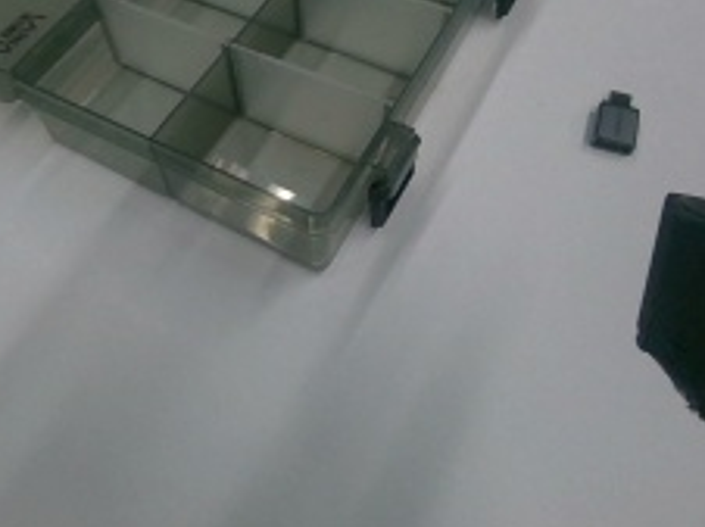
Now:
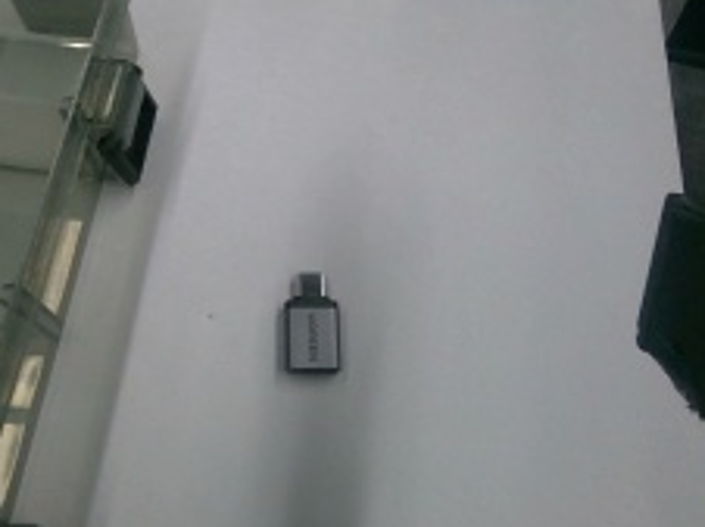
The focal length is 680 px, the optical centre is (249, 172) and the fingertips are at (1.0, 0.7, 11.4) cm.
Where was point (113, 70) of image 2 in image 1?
out of view
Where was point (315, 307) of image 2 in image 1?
[623, 109]
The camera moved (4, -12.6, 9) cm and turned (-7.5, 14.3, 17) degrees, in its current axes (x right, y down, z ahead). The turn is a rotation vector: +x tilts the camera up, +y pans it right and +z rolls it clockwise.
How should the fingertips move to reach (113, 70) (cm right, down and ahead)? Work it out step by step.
In image 1: out of view, so can't triangulate
Estimated depth: about 18.3 cm
Right of the camera = (x - centre x) * depth / focal length = (113 - 249) * 18.3 / 680 = -3.7 cm
Down from the camera = (y - centre y) * depth / focal length = (70 - 172) * 18.3 / 680 = -2.7 cm
Offset = (right, down, depth) - fingertips = (-3.7, -2.7, 18.3) - (1.0, 0.7, 11.4) = (-4.7, -3.4, 6.9) cm
Between the fingers? no
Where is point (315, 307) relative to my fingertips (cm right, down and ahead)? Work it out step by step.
In image 1: (623, 109)
Lens distortion: small
Without the rotation = (623, 109) rotated by (7.5, -14.3, -17) degrees = (390, -48)
Disparity in y = -48 - 307 = -355 px
Pixels from centre = -48 - 172 = -220 px
Depth = (focal length * move down - pixels from centre * move ahead) / disparity = (680 * (-12.6) - (-220) * 9) / (-355) = (-8568 - (-1980)) / (-355) = -6588 / (-355) = 18.6 cm
Right of the camera = (x - centre x) * depth / focal length = (315 - 249) * 18.6 / 680 = 1.8 cm
Down from the camera = (y - centre y) * depth / focal length = (307 - 172) * 18.6 / 680 = 3.7 cm
Offset = (right, down, depth) - fingertips = (1.8, 3.7, 18.6) - (1.0, 0.7, 11.4) = (0.8, 3.0, 7.2) cm
Between the fingers? no
